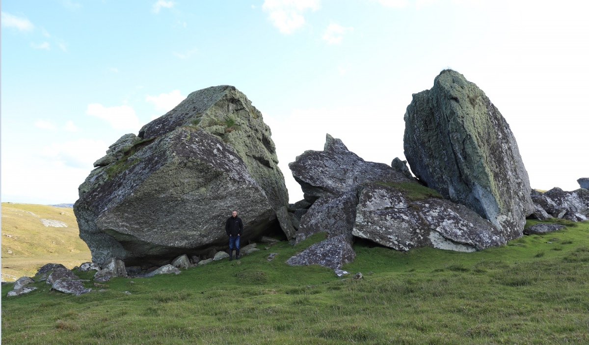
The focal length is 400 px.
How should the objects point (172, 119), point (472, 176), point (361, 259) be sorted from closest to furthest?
point (361, 259) → point (472, 176) → point (172, 119)

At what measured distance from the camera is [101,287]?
21047mm

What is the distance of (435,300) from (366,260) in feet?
27.9

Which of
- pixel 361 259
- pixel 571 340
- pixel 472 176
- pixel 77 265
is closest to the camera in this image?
pixel 571 340

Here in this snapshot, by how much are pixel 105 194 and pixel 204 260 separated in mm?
7262

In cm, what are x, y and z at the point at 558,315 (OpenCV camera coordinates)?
(727, 394, 1100)

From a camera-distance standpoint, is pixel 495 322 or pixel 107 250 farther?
pixel 107 250

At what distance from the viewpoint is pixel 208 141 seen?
26219 mm

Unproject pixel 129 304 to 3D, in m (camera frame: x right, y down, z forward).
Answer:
(-6.86, 5.47, 16.61)

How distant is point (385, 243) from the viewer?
23.5 meters

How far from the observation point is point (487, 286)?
15.3m

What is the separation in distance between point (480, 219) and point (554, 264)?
24.7 feet

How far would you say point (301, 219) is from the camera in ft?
91.5

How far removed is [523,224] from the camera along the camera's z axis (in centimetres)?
2831

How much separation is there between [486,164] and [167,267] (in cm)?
2128

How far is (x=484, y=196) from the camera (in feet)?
85.7

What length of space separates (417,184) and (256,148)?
12.9 metres

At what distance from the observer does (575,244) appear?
23.6 m

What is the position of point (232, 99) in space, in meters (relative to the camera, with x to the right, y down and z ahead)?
(-5.04, -5.98, 32.69)

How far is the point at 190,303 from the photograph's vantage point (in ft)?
51.6

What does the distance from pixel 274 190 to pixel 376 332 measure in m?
22.5

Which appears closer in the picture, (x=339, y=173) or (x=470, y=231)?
(x=470, y=231)

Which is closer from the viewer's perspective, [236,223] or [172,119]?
[236,223]
